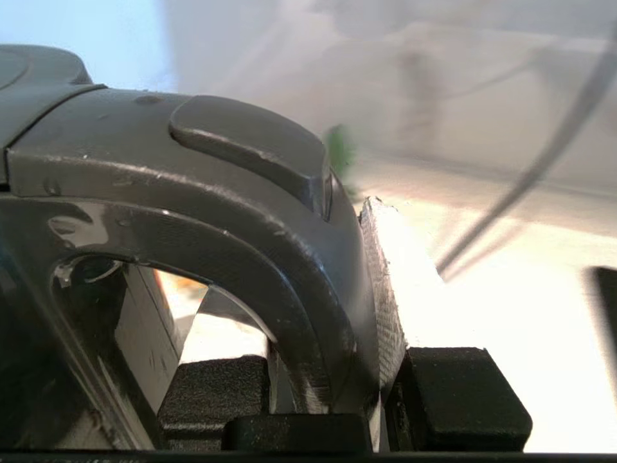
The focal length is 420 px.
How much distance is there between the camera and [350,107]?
41.3cm

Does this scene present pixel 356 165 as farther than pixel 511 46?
Yes

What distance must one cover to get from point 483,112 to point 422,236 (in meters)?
0.14

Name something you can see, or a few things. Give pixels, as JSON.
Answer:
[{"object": "handle", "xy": [255, 257]}]

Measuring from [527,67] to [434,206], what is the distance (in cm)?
15.8

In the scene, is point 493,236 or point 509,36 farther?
point 493,236

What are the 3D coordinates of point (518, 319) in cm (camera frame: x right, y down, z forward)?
(19.3, 8.1, 39.3)

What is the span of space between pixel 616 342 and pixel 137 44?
0.52 m

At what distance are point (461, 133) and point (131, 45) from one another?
1.105ft

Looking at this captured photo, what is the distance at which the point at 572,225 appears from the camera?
45.0cm

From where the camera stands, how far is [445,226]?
465mm

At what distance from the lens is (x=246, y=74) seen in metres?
0.41

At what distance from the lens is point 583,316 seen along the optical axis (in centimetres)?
39.6

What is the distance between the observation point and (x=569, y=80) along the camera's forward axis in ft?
1.20

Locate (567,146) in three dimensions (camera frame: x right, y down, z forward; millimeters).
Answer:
(240, -78, 402)

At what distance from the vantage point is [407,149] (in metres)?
0.43

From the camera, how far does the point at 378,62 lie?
38.2 cm
